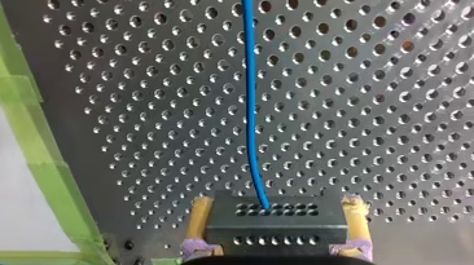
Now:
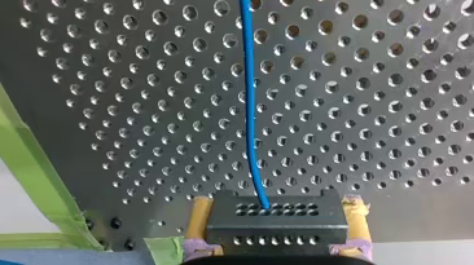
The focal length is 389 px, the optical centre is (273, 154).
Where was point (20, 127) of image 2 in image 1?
[60, 163]
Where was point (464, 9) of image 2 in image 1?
[404, 97]
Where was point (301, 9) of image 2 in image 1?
[288, 90]
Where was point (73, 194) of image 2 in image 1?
[95, 219]
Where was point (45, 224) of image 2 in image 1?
[67, 244]
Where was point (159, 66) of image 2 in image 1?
[179, 123]
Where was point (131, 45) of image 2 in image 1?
[159, 108]
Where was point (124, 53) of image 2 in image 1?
[154, 113]
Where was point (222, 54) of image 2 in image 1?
[228, 118]
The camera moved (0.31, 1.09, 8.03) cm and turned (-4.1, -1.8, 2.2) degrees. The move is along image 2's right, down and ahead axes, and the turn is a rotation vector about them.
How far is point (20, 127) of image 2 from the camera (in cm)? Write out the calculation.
In image 1: (60, 163)
Lens distortion: small
Without the rotation = (60, 163) rotated by (4.1, 1.8, -2.2) degrees = (76, 143)
Disparity in x = 76 - 20 = 56 px
Pixels from centre = 76 - 273 = -197 px
Depth = (focal length × move right - pixels from centre × move ahead) / disparity = (389 × 0.31 - (-197) × 8.03) / 56 = (120.59 - (-1581.91)) / 56 = 1702.5 / 56 = 30.4 cm
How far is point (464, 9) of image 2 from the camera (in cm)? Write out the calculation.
In image 1: (404, 97)
Lens distortion: small
Without the rotation = (404, 97) rotated by (4.1, 1.8, -2.2) degrees = (417, 62)
Disparity in y = 62 - 9 = 53 px
Pixels from centre = 62 - 154 = -92 px
Depth = (focal length × move down - pixels from centre × move ahead) / disparity = (389 × 1.09 - (-92) × 8.03) / 53 = (424.01 - (-738.76)) / 53 = 1162.77 / 53 = 21.9 cm
